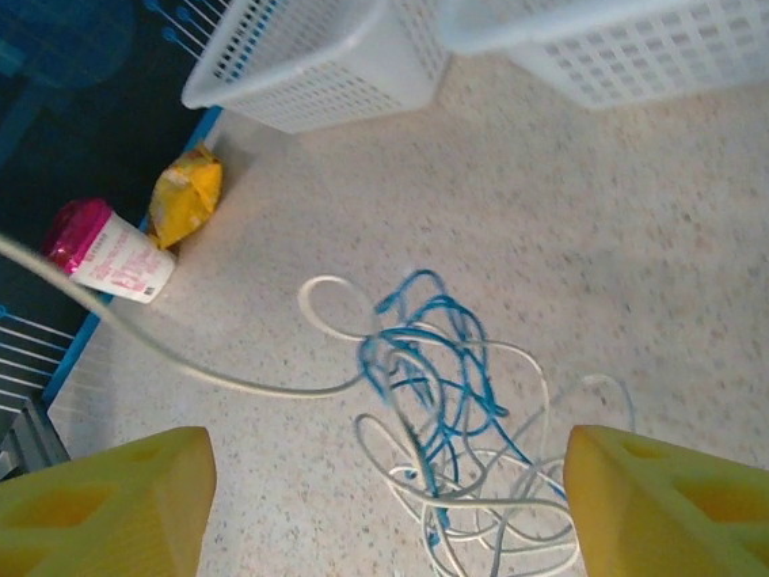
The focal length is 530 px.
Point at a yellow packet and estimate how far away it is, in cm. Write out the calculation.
Location: (187, 197)
Endpoints: (150, 231), (220, 161)
Apparent span = √((220 − 150)² + (231 − 161)²) = 99 px
Physical span ≈ 11.0 cm
Depth = focal length × physical span ÷ apparent span = 530 × 11.0 ÷ 99 = 58.9 cm
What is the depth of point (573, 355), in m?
0.257
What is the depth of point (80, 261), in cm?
50.7
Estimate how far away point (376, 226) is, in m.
0.396
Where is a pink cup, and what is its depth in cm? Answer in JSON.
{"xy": [109, 259], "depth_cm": 52.9}
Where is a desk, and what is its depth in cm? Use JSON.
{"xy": [704, 265], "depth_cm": 23.6}
